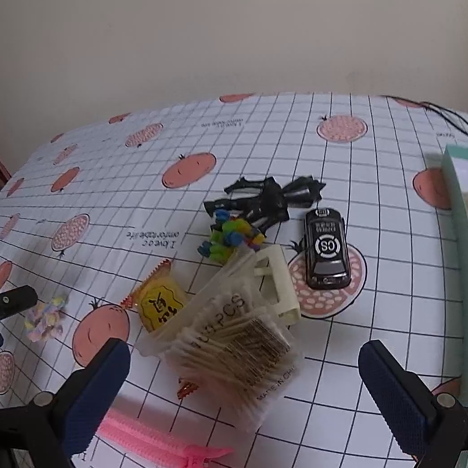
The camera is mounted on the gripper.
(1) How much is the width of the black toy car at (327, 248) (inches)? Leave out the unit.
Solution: 1.2
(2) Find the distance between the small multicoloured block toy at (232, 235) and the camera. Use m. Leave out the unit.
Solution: 0.189
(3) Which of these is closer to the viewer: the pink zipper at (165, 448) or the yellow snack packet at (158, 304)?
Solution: pink zipper
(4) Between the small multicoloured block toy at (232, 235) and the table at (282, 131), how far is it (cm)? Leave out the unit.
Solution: 20.8
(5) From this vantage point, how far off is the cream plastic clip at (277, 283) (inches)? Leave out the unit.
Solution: 7.0
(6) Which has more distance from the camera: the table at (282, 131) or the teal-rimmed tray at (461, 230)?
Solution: table
